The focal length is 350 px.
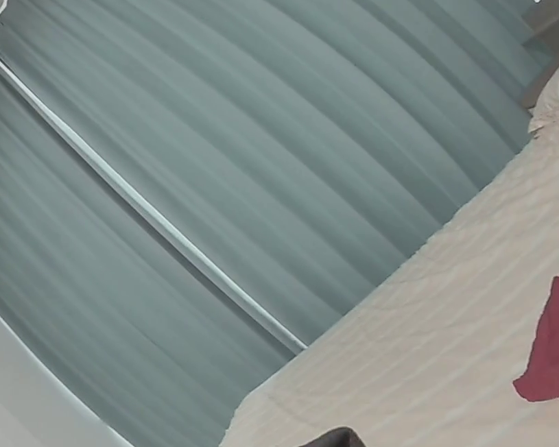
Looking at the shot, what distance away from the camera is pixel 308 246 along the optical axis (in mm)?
1545

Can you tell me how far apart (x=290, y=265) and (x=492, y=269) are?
1.013m

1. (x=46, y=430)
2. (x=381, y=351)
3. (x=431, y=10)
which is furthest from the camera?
(x=46, y=430)

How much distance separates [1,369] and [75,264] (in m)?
1.039

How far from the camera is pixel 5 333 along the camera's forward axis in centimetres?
211.5

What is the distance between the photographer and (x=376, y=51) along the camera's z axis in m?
1.323

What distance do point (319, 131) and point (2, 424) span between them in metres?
2.634

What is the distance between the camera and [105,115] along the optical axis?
1633mm

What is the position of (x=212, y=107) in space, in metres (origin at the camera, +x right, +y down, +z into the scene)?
(-0.288, -0.503, 1.510)

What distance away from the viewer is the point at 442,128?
4.353ft

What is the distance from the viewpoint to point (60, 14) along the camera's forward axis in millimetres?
1576

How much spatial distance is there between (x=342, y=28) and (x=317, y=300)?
3.805 ft

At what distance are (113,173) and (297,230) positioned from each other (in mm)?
953

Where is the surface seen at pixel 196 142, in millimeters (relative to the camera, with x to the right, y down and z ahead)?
(-367, -365, 1559)

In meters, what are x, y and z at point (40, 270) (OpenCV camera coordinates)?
(-1.507, 0.256, 1.960)

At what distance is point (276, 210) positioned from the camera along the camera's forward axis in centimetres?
154.2

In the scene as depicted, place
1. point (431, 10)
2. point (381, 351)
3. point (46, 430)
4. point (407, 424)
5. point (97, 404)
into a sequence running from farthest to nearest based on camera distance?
point (97, 404) → point (46, 430) → point (431, 10) → point (381, 351) → point (407, 424)

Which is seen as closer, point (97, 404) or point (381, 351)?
point (381, 351)

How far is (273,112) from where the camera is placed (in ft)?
4.781

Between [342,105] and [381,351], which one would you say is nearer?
[381,351]

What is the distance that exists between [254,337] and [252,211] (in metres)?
0.629

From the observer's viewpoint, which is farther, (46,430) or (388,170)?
(46,430)

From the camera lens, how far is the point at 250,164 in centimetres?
152.6
